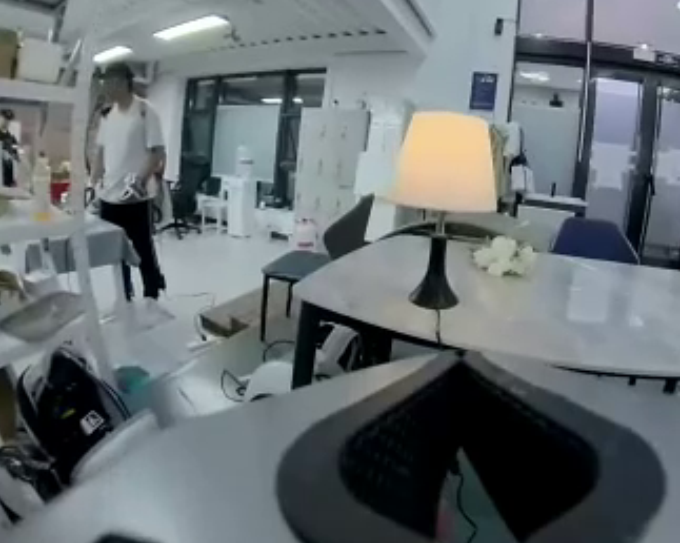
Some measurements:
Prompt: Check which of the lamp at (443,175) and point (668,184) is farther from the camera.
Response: point (668,184)

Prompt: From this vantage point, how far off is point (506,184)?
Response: 2.82 metres

